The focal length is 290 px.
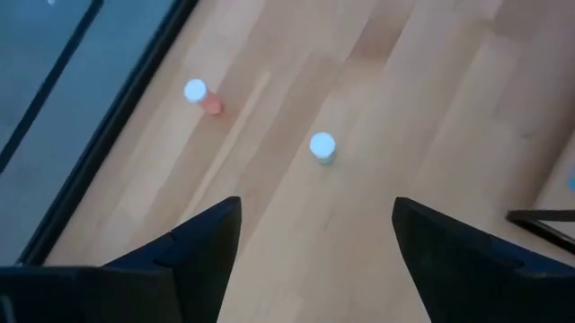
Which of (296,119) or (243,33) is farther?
(243,33)

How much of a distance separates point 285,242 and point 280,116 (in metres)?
0.16

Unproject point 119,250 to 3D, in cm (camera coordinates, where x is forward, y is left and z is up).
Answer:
(38.2, 22.7, -11.5)

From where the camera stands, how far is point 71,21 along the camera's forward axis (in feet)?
5.08

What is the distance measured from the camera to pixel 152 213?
384 mm

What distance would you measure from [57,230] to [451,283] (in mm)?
484

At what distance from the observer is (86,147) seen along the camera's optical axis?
396 mm

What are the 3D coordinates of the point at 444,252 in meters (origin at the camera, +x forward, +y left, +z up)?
(0.075, -0.040, -0.023)

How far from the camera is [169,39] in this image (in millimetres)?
418

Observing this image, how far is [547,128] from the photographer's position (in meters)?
0.33

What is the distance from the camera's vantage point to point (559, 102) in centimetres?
33.4

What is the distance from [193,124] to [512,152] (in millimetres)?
397

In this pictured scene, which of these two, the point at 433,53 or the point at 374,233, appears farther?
the point at 433,53

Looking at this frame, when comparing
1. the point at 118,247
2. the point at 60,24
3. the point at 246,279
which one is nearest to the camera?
the point at 246,279

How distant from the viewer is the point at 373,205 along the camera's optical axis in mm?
346

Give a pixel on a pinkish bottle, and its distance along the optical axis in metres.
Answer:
(196, 91), 0.337 metres

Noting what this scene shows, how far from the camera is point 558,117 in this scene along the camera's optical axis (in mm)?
331

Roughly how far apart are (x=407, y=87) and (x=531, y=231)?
0.21 metres
